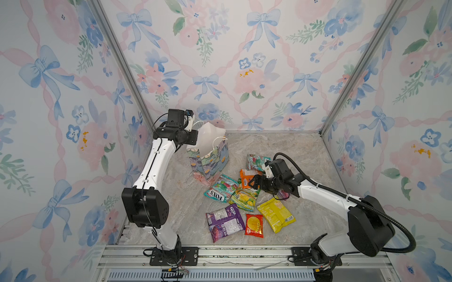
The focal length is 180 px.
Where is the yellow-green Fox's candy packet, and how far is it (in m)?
(244, 199), 0.888 m
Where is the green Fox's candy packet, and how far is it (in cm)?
(223, 190), 91.4 cm
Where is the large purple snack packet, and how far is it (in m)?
(223, 222), 0.820 m
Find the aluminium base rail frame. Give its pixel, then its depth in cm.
(217, 263), 74.1 cm
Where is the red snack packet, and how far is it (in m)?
(254, 223), 0.835 m
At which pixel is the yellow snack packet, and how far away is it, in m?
(279, 216), 0.839 m
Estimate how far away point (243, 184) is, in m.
0.95
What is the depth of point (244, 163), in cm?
106.2
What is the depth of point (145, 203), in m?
0.49
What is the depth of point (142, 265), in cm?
73.1
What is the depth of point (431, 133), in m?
0.59
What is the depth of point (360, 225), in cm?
43.2
